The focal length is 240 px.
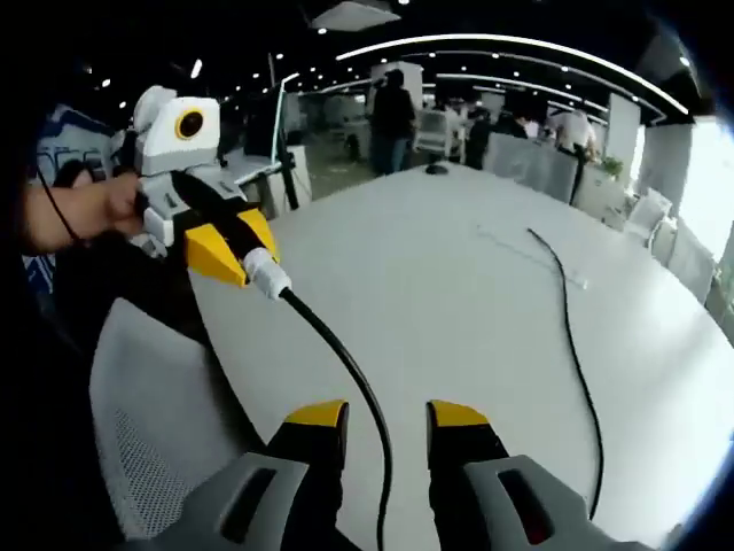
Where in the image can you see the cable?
(341,354)

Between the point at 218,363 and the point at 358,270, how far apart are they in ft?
0.961

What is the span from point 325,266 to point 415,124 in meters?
2.946

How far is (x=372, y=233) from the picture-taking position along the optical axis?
54.0 centimetres

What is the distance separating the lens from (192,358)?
28.2 centimetres

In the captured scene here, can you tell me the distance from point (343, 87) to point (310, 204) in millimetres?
4854

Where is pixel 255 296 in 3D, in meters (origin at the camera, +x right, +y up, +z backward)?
(-0.218, -0.020, -0.392)

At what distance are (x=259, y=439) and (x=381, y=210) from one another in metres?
0.583

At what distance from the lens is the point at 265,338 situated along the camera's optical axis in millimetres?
326

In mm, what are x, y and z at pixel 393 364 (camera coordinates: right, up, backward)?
(20, -100, -296)

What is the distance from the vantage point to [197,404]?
22.3 centimetres

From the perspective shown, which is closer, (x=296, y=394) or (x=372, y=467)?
(x=372, y=467)

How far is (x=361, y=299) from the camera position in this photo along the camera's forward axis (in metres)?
0.385

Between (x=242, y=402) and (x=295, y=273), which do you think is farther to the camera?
(x=295, y=273)

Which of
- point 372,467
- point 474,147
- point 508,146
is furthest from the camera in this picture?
point 474,147

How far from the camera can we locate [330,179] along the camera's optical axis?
3.224 meters

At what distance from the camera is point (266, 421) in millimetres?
232

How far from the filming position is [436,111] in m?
2.255
